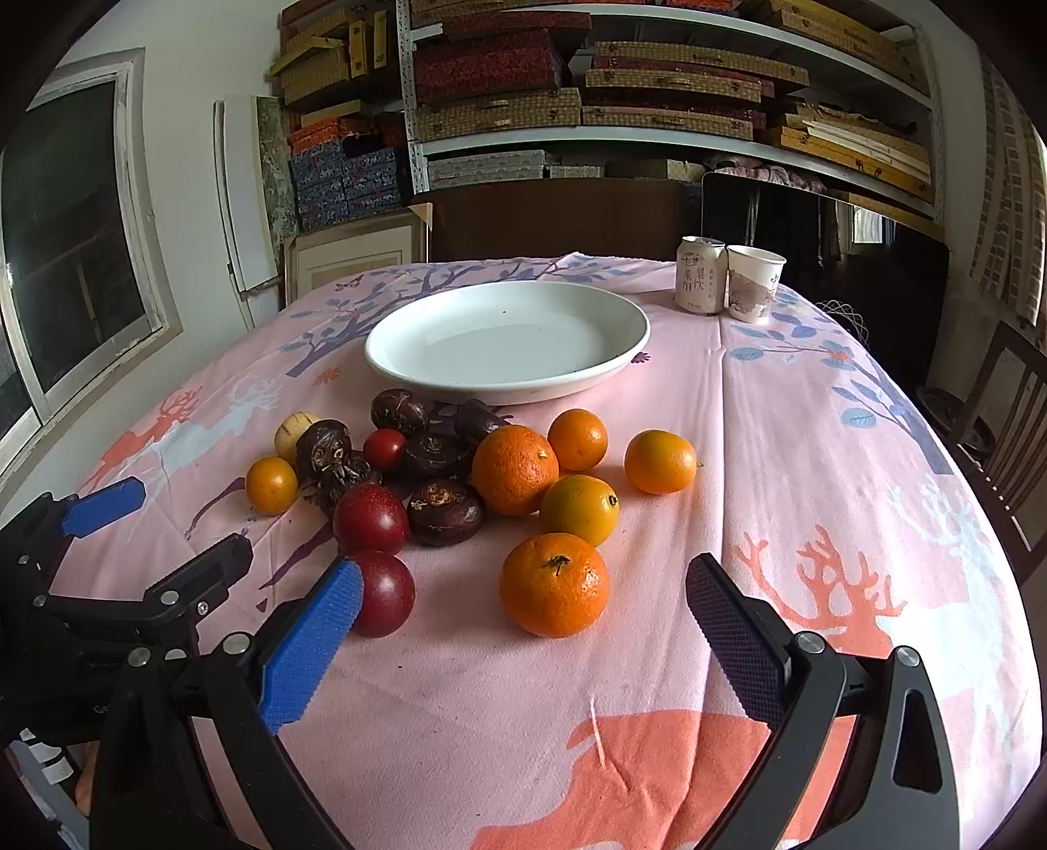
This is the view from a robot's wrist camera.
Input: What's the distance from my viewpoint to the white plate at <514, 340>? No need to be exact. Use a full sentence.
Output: The distance from the camera to the white plate at <514, 340> is 38 centimeters.
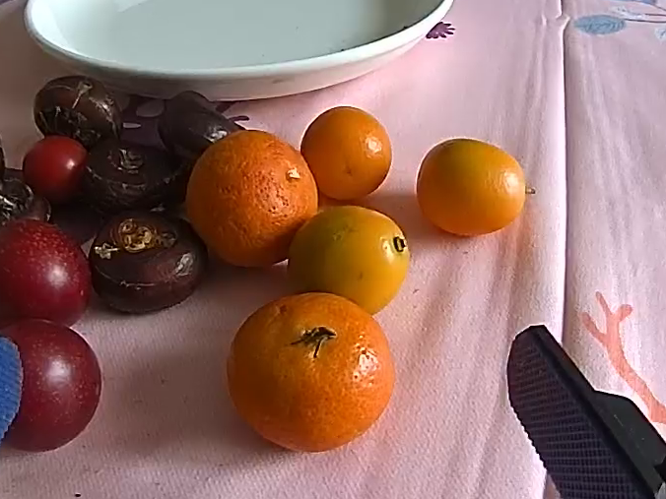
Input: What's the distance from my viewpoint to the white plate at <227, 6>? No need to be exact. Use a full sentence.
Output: The distance from the camera to the white plate at <227, 6> is 38 centimeters.
